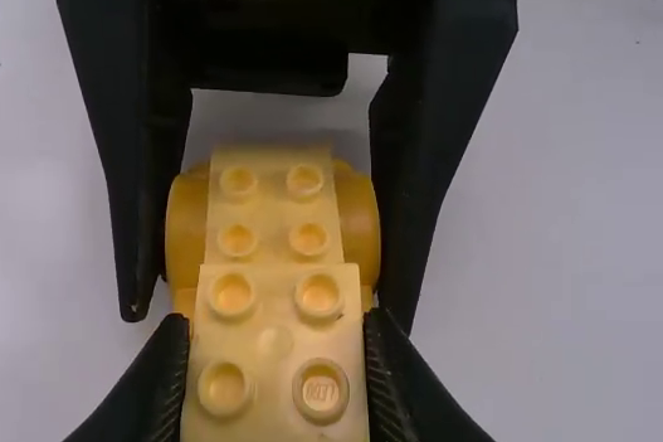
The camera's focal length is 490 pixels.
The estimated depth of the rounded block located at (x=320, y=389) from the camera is eight centimetres.
